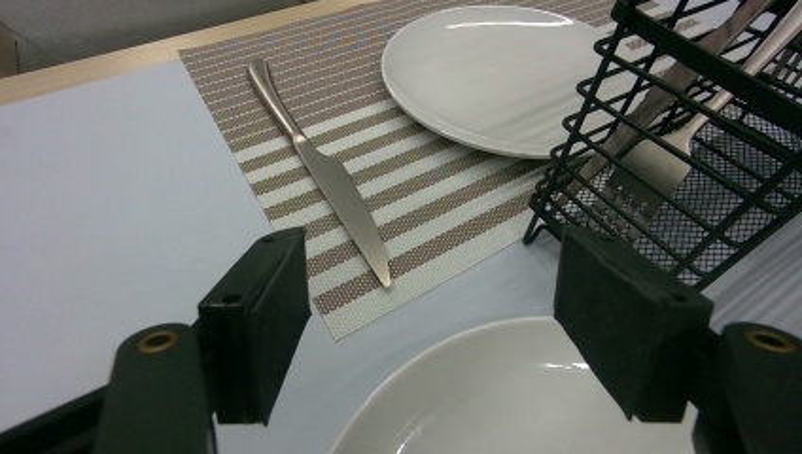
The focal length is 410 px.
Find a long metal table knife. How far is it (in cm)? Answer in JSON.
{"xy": [330, 174], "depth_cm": 25.4}
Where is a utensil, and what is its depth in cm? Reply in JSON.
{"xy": [661, 169], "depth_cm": 15.9}
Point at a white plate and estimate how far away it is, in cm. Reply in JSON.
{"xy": [500, 392], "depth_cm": 16.6}
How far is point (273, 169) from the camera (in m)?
0.261
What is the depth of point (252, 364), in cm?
6.7
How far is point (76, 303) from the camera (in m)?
0.202
